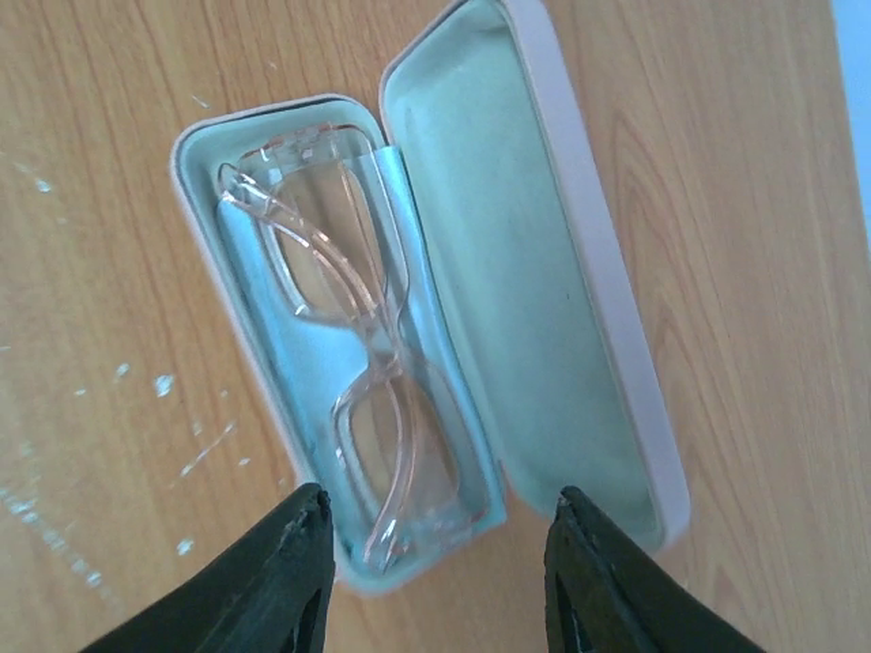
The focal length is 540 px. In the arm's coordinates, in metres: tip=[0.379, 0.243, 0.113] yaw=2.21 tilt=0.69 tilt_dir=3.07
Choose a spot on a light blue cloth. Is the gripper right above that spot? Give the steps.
Light blue cloth: at (310, 351)
Where the gripper would land: (313, 428)
Offset right in the picture: about -0.001 m
Offset up in the picture: about 0.026 m
Picture right, in the arm's axes = (cos(yaw), sin(yaw)) = (cos(2.21), sin(2.21)) = (-0.597, 0.803)
Picture up, in the arm's axes = (-sin(yaw), cos(yaw)) = (-0.803, -0.597)
Move = offset right * picture right + offset up * picture up = -0.001 * (-0.597, 0.803) + 0.026 * (-0.803, -0.597) = (-0.020, -0.016) m
New position = tip + move = (0.379, 0.243) + (-0.020, -0.016) = (0.359, 0.227) m
Length of the move = sqrt((-0.020)^2 + (-0.016)^2) = 0.026 m
Lined up (within 0.02 m)? 0.026 >= 0.02, so no
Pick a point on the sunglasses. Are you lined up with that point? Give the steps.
Sunglasses: at (385, 357)
Where the gripper would land: (313, 428)
Offset right in the picture: about 0.025 m
Offset up in the picture: about 0.023 m
Picture right, in the arm's axes = (cos(yaw), sin(yaw)) = (cos(2.21), sin(2.21)) = (-0.597, 0.803)
Picture up, in the arm's axes = (-sin(yaw), cos(yaw)) = (-0.803, -0.597)
Move = offset right * picture right + offset up * picture up = 0.025 * (-0.597, 0.803) + 0.023 * (-0.803, -0.597) = (-0.033, 0.006) m
New position = tip + move = (0.379, 0.243) + (-0.033, 0.006) = (0.346, 0.249) m
Length of the move = sqrt((-0.033)^2 + 0.006^2) = 0.034 m
Lined up (within 0.02 m)? 0.034 >= 0.02, so no
